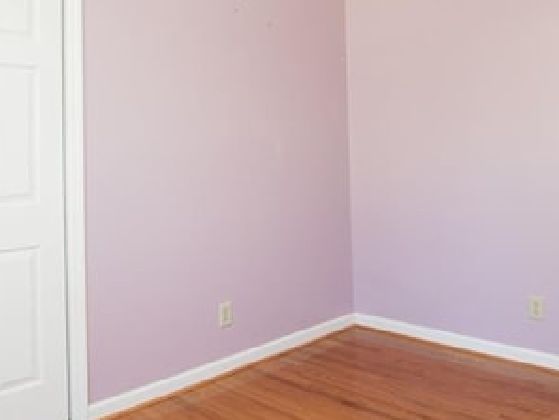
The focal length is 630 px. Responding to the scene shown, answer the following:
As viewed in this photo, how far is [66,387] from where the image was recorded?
299 centimetres

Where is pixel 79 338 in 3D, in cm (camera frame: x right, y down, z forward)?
(-92, 58, 299)

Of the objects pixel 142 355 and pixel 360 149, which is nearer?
pixel 142 355

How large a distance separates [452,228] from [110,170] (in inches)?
82.3

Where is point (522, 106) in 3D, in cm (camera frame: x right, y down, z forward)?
(139, -60, 350)

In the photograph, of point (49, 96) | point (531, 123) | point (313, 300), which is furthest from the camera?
point (313, 300)

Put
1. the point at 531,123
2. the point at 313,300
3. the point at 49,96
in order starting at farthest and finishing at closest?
the point at 313,300, the point at 531,123, the point at 49,96

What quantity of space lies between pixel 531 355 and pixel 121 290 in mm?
2289

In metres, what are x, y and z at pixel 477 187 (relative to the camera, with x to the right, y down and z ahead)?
(1.19, -0.14, 3.74)

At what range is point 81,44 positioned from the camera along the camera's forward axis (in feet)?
9.40

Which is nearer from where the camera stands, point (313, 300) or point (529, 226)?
point (529, 226)

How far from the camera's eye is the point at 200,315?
350 cm

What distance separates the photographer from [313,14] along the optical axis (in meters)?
4.05

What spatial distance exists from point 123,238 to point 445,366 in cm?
194

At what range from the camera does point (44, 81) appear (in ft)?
9.20

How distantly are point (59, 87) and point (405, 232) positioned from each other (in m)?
2.34

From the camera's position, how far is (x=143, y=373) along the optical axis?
3263mm

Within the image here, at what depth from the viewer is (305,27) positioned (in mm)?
4005

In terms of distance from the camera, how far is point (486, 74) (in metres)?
3.63

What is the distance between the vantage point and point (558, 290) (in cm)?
348

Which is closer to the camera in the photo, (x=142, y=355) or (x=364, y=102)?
(x=142, y=355)

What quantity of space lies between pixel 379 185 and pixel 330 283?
0.74 m

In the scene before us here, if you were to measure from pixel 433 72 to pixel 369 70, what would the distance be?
50 cm
